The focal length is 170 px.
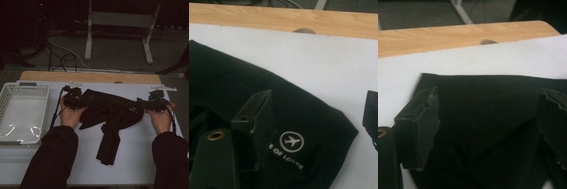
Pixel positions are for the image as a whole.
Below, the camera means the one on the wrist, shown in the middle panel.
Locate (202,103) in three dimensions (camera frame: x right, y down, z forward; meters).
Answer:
(-0.102, 0.011, 0.229)

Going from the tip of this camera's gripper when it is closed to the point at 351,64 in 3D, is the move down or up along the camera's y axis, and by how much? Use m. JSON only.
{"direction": "up", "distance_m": 0.048}

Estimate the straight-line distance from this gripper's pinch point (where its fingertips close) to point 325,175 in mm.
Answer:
81

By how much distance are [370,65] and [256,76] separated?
157 mm

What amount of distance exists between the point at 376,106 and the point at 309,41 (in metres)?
0.204

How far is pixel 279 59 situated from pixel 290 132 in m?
0.119

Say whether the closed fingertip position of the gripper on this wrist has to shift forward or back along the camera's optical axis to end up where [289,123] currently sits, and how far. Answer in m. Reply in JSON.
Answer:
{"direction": "forward", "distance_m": 0.078}

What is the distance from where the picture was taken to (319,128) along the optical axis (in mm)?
178

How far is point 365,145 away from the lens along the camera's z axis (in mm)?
167

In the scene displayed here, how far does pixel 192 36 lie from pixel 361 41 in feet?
0.957

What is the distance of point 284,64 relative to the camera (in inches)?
9.75

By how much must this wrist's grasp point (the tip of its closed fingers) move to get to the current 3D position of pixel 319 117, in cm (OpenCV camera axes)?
(1.9, 1.9, 7.6)

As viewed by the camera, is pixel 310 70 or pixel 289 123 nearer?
pixel 289 123

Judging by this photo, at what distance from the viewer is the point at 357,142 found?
0.170 meters

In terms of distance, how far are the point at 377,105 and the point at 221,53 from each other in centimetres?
25.6

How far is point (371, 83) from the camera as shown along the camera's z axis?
20.5 centimetres

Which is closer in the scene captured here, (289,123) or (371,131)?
(371,131)

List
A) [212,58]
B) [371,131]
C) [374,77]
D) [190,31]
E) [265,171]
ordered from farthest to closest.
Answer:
1. [190,31]
2. [212,58]
3. [374,77]
4. [265,171]
5. [371,131]

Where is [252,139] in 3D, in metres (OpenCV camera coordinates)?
(-0.012, 0.018, 0.069)

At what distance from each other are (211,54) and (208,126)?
12.7 cm

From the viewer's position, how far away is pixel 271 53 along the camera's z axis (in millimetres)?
265

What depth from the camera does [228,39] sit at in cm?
30.2

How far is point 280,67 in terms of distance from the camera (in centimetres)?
24.7

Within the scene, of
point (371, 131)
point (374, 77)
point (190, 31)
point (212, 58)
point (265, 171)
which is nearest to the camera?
point (371, 131)

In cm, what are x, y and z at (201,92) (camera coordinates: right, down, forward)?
(-10.8, -0.3, 24.0)

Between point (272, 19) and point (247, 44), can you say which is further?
point (272, 19)

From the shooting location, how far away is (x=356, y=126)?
179 mm
